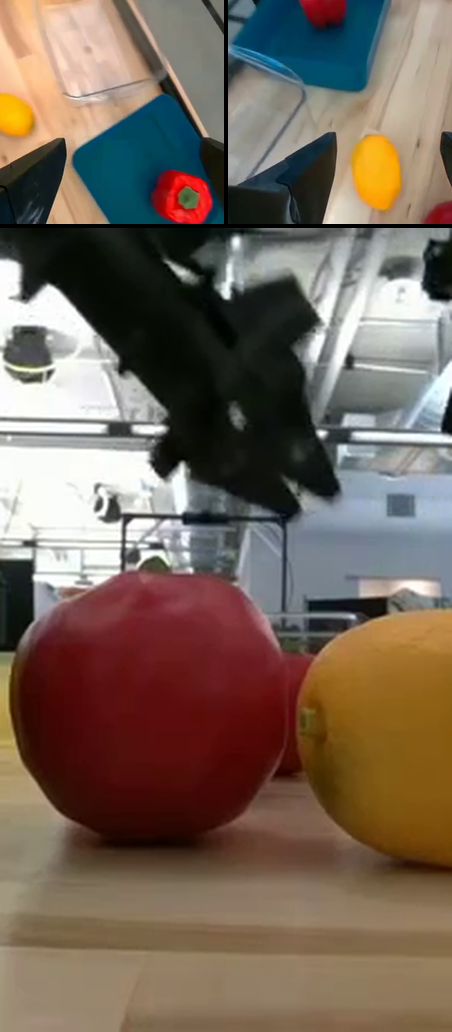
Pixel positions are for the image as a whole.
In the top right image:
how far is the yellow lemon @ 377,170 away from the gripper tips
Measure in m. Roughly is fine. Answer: 0.11 meters
